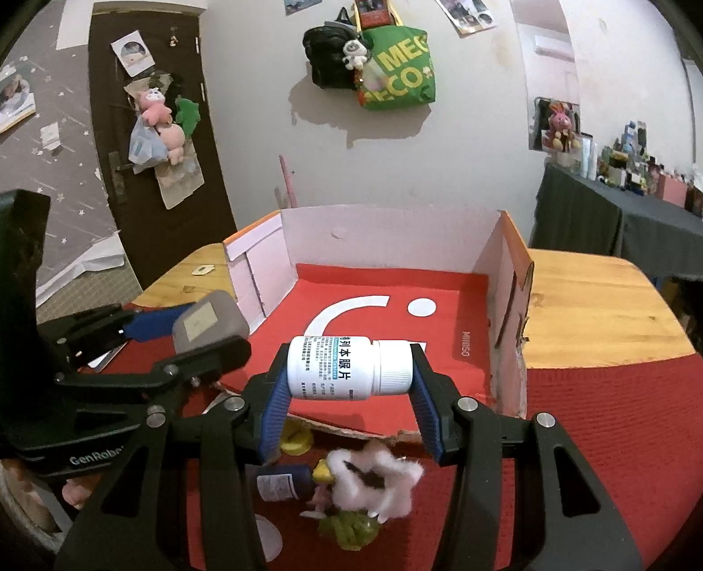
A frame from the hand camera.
**How far away does the surface at (360, 123) sit from the point where this was shot?**
116.2cm

**How far away does the surface at (216, 74) sit from the point where this was shot?**
115.4cm

**How far away does the surface at (362, 516) sit from the point where this was shot?**
11.9cm

**How far away does the surface at (320, 468) sit from the point where this was shot?**
15.3cm

